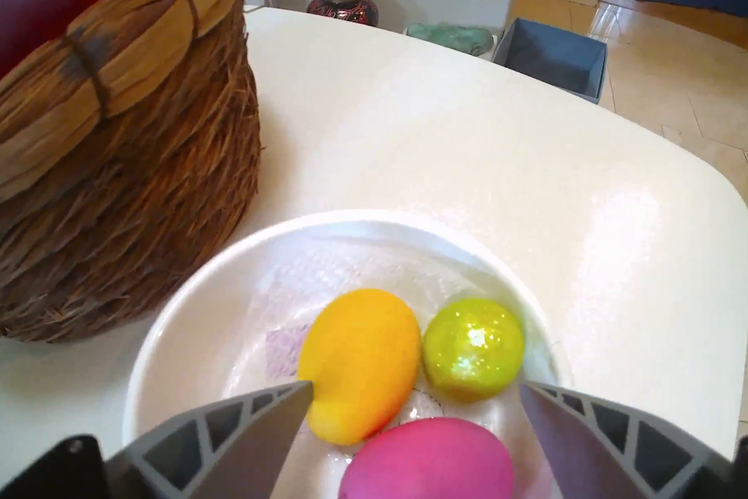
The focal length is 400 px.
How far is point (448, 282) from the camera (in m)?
0.158
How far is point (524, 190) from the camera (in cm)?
23.8
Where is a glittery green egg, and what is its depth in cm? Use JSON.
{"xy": [472, 348], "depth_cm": 12.9}
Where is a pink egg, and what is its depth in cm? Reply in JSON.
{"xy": [426, 492], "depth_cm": 10.4}
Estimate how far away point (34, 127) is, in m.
0.085
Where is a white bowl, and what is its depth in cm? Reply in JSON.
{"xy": [172, 330], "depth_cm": 12.9}
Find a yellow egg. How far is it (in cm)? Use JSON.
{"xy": [361, 369], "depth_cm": 13.1}
